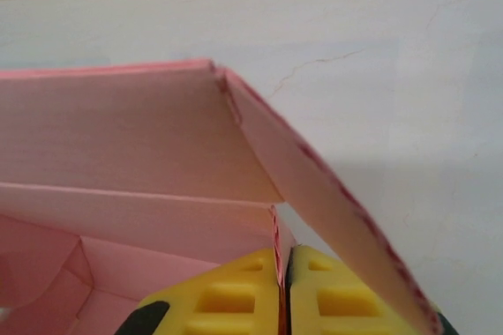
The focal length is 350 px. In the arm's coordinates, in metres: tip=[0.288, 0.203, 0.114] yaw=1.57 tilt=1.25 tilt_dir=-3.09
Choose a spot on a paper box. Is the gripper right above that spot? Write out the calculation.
Paper box: pixel (120, 132)
Spot straight below the gripper: (285, 267)
Gap right in the image: about -0.024 m
Gap up in the image: about 0.005 m
Image right, in the arm's axes = (cos(yaw), sin(yaw)) = (cos(1.57), sin(1.57)) = (0.001, 1.000)
Image up, in the arm's axes = (-sin(yaw), cos(yaw)) = (-1.000, 0.001)
Move = gap right * image right + gap up * image up = -0.024 * (0.001, 1.000) + 0.005 * (-1.000, 0.001) = (-0.005, -0.024) m
New position = tip + move = (0.288, 0.203) + (-0.005, -0.024) = (0.283, 0.179) m
Distance to move = sqrt((-0.005)^2 + (-0.024)^2) = 0.025 m
Lined up (within 0.02 m)? 0.025 >= 0.02, so no
